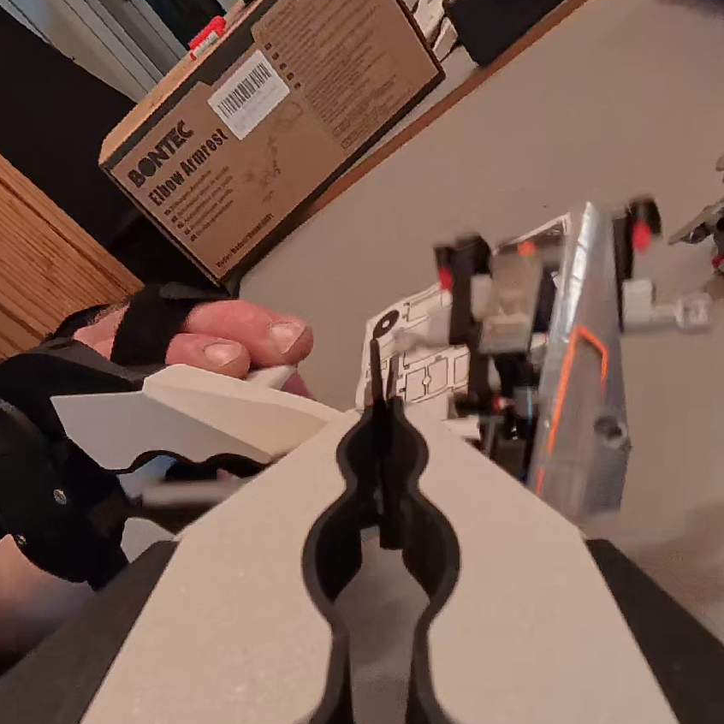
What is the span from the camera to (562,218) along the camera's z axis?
42.3cm

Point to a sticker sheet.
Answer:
[413,363]

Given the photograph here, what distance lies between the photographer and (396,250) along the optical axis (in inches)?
20.88

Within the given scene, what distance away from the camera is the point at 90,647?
0.074m

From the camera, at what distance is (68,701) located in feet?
0.223

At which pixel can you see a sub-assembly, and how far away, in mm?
(578, 363), 160 mm

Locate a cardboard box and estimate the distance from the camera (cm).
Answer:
[271, 123], 65.0 cm

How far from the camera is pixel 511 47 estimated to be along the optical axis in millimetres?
629

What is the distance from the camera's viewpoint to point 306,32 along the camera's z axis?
24.79 inches

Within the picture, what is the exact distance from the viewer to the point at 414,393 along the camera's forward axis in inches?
15.73

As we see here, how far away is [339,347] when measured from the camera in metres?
0.495
